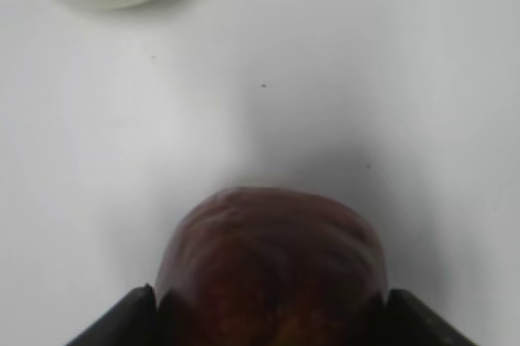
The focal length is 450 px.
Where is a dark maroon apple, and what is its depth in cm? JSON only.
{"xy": [264, 345], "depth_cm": 9.5}
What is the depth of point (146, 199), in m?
0.18
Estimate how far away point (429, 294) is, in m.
0.19
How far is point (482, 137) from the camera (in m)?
0.17
